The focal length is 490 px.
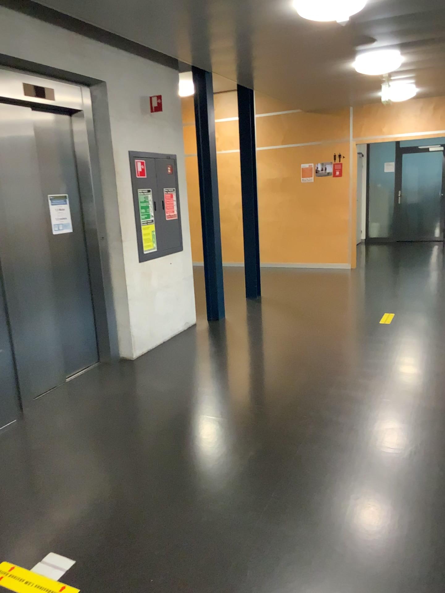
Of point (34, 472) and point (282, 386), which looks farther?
point (282, 386)

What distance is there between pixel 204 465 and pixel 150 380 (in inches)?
53.9

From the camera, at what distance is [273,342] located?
4535 millimetres

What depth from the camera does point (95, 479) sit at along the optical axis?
2.53 meters

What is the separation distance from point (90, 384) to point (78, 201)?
1479 mm

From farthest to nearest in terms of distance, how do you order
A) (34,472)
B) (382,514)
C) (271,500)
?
(34,472)
(271,500)
(382,514)

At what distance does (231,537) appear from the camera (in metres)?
2.06

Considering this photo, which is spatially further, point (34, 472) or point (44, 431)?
point (44, 431)

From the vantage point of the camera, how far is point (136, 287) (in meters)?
4.43

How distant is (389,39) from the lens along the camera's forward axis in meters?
3.88

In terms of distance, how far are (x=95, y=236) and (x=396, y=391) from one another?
2.66 meters

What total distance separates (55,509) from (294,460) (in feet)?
3.97

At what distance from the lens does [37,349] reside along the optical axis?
3.58 m

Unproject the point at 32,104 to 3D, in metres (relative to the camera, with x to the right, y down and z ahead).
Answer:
(-1.32, -1.30, 3.45)

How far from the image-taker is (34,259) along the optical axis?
356cm

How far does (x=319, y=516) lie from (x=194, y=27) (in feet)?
10.4

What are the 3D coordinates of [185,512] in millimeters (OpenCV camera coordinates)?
(-165, 1014, 2246)

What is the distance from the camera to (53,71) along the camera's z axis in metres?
3.47

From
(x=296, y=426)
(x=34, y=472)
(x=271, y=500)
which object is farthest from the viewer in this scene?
(x=296, y=426)

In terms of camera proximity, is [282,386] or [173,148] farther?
[173,148]

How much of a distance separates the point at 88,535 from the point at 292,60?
4107 mm

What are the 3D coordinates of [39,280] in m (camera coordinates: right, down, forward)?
(-1.34, -0.07, 3.62)

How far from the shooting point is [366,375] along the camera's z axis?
3707 millimetres
